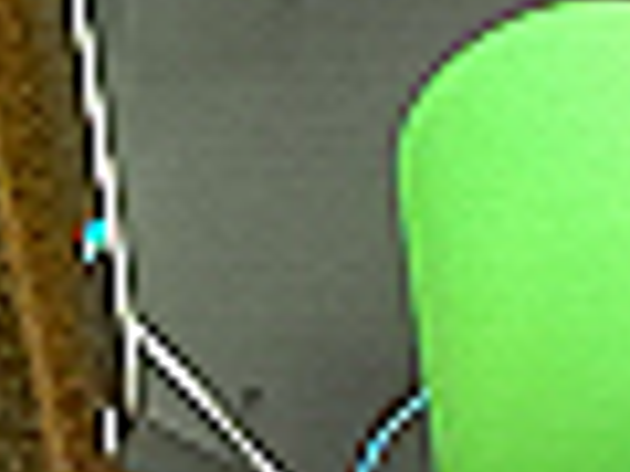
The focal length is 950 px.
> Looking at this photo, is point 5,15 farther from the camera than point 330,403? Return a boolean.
True
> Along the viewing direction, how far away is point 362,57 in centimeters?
Approximately 44.3 centimetres.
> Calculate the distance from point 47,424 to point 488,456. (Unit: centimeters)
Approximately 61.3 centimetres.
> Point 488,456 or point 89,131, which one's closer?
Point 488,456.
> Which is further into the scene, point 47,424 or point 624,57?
Point 47,424.
